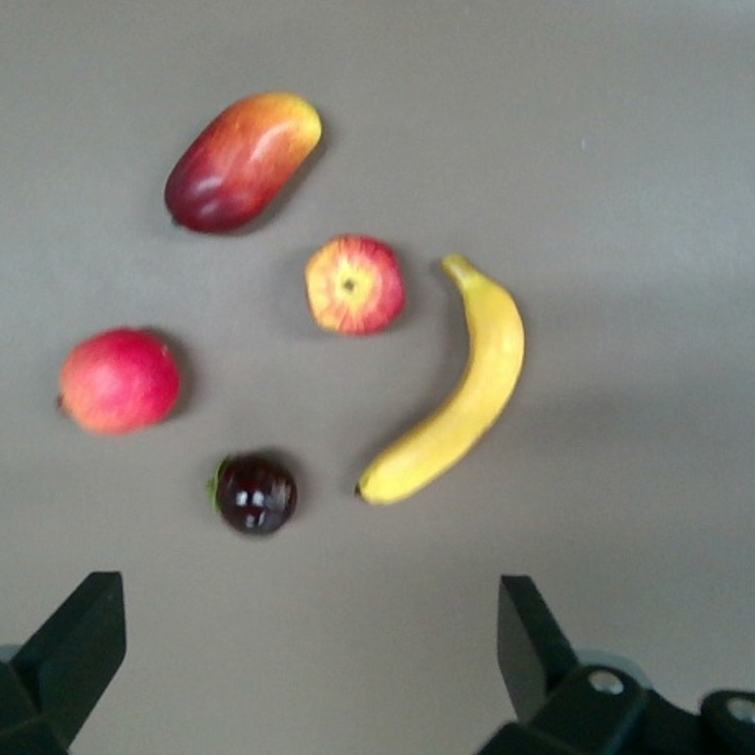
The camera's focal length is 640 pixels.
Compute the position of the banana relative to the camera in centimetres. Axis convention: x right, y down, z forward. (6.2, 5.3, 45.5)
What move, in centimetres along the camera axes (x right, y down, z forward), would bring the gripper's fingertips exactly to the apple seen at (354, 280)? (1.3, -12.0, 25.2)
